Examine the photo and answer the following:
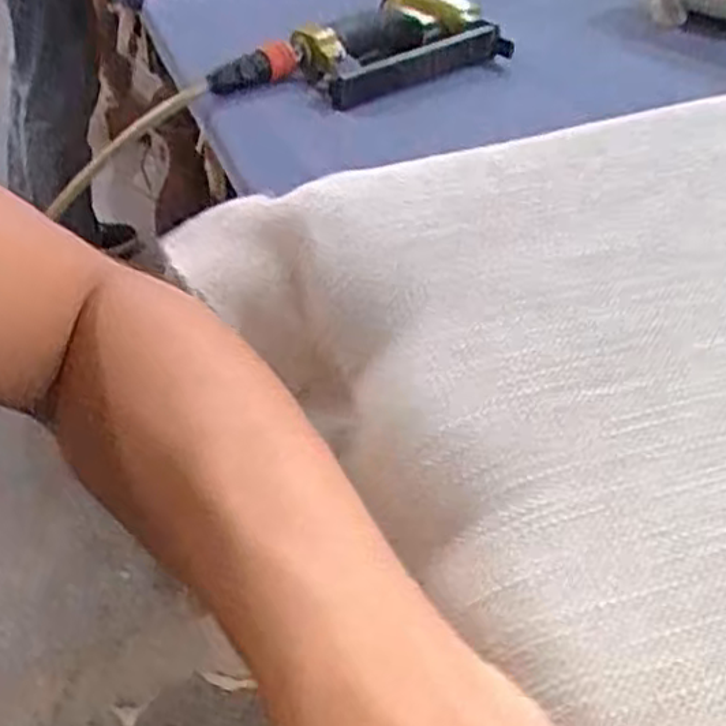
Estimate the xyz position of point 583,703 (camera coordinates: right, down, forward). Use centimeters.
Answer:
(6.0, 9.2, 23.4)

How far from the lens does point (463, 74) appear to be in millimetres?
697

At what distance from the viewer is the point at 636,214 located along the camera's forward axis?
1.277ft

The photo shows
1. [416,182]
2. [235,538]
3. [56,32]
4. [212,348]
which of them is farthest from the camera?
[56,32]

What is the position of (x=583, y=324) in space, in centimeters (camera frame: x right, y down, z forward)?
(8.6, -1.5, 33.6)

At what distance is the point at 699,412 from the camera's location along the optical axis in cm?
30.3

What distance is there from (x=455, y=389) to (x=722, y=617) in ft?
0.39

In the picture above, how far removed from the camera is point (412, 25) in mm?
745

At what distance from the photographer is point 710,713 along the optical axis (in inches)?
9.03

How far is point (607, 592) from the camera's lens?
10.08 inches

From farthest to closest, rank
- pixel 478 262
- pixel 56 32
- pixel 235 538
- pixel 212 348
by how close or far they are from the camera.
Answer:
pixel 56 32
pixel 478 262
pixel 212 348
pixel 235 538

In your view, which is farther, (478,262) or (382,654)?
(478,262)

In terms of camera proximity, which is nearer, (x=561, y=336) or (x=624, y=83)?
(x=561, y=336)

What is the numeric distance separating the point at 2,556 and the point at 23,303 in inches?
42.97

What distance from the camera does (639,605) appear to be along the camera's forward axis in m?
0.25

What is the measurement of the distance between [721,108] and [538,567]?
29.9 centimetres

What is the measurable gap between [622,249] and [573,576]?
6.44 inches

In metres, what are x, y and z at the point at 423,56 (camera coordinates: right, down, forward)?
(0.048, -0.244, 0.682)

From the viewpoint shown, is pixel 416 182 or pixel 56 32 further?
pixel 56 32

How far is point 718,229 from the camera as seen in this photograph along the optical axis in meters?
0.37

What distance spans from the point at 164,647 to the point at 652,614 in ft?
3.36

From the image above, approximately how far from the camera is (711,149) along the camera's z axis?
1.382ft

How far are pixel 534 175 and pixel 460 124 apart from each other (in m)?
0.31
